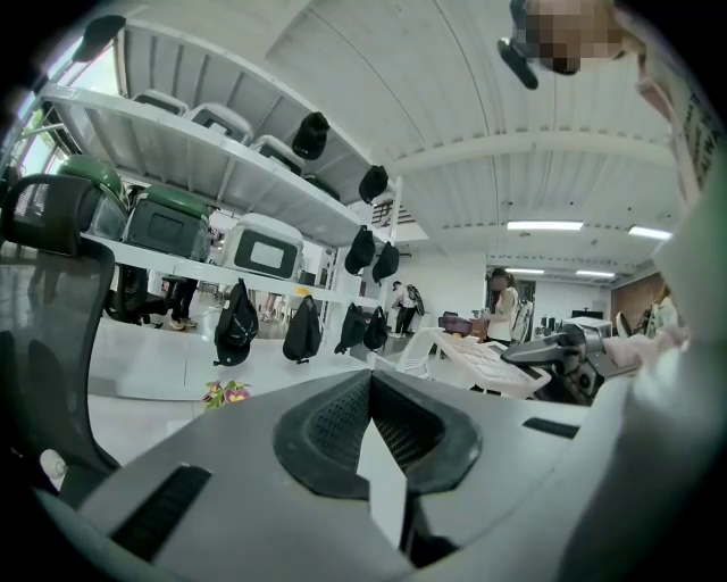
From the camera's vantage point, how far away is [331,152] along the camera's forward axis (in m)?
0.871

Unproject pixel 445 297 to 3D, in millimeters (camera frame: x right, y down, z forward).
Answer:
(2050, 218, 4220)

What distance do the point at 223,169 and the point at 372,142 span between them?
5.796 feet

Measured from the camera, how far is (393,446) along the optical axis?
80 millimetres

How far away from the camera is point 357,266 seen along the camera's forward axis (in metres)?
0.868

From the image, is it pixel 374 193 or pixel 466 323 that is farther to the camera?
pixel 466 323

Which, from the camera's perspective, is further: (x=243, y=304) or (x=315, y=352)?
(x=315, y=352)

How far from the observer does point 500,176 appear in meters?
1.724

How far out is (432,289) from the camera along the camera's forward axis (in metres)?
4.455

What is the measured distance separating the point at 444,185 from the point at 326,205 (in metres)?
2.369

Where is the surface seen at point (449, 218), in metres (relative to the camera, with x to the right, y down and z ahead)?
(1.649, -1.404, 3.108)

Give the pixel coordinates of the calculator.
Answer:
(483, 360)

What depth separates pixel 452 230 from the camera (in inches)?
135.68

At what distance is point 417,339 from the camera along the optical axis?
1.264 meters

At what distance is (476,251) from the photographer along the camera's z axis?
13.084 ft

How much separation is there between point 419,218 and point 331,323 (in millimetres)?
2549

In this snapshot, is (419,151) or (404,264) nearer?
(419,151)

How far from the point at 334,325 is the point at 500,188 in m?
2.896
